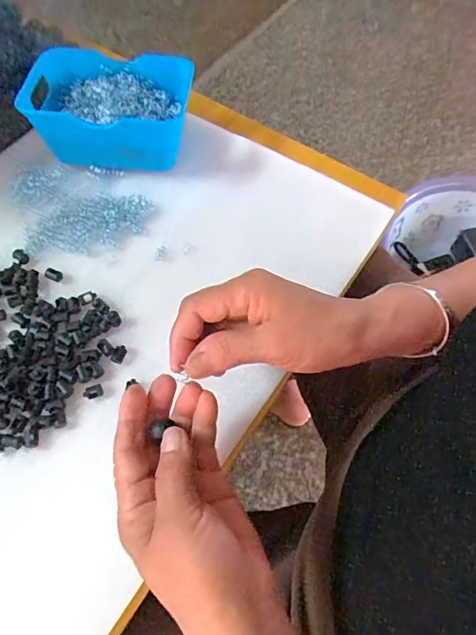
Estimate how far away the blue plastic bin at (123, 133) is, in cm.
44.0
